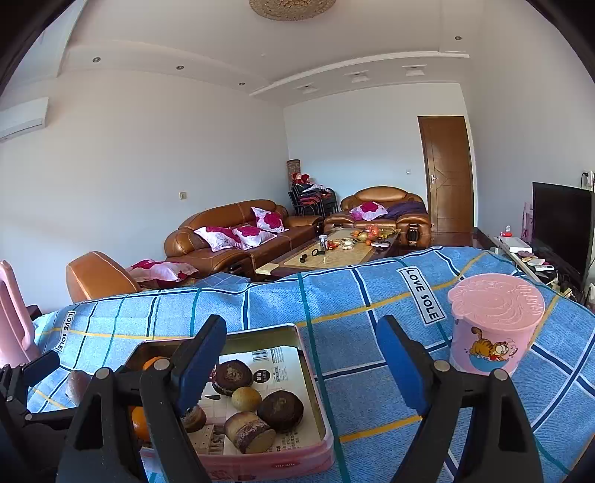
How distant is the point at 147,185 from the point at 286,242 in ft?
5.74

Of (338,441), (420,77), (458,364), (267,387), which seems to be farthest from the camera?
(420,77)

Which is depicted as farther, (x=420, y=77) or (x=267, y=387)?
(x=420, y=77)

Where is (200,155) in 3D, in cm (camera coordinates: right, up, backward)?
(-131.0, 132.3, -259.9)

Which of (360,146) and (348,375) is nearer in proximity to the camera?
(348,375)

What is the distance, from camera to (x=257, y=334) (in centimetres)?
23.9

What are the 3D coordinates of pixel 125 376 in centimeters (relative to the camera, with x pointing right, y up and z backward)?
(-7.0, -4.8, -6.2)

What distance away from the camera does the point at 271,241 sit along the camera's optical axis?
2535mm

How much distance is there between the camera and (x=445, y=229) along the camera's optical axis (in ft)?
11.41

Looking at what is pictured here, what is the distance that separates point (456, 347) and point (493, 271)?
0.507 ft

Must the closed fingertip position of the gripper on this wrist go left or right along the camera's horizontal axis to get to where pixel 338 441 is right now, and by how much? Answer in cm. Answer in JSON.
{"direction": "right", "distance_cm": 2.9}

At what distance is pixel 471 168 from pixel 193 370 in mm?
4459

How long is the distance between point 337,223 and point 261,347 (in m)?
3.16

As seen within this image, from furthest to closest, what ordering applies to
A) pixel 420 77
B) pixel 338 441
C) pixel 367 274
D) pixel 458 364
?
1. pixel 420 77
2. pixel 367 274
3. pixel 458 364
4. pixel 338 441

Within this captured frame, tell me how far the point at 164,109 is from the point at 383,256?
291.0cm

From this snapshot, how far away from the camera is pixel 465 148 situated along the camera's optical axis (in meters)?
2.88

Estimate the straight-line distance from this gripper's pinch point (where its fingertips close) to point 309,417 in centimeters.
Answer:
10.9

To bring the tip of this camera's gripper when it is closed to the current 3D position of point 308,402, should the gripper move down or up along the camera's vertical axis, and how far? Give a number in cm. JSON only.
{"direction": "down", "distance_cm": 9.9}

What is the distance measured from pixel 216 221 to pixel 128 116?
5.679ft

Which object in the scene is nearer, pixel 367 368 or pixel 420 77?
pixel 367 368

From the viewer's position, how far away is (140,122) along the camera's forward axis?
69.73 inches

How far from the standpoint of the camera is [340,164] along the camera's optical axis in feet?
13.01

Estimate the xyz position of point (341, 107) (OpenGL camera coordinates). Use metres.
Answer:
(0.791, 2.805, -3.625)

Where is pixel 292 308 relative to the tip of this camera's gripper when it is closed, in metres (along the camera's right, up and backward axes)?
(-0.010, -0.031, -0.157)

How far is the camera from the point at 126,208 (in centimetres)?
181.8

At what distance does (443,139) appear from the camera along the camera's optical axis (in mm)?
3023

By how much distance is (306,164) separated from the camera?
4.24 metres
